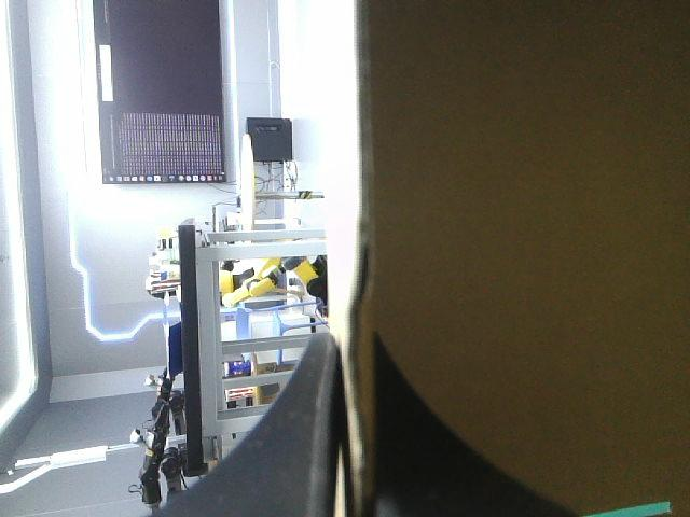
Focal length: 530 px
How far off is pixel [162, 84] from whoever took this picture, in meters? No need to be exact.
approximately 6.04 m
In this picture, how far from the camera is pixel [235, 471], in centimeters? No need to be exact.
approximately 7 cm
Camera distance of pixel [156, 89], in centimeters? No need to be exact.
approximately 603 cm
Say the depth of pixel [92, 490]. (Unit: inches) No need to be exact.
approximately 159 in
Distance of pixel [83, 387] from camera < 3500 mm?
no
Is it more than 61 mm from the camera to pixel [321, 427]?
yes
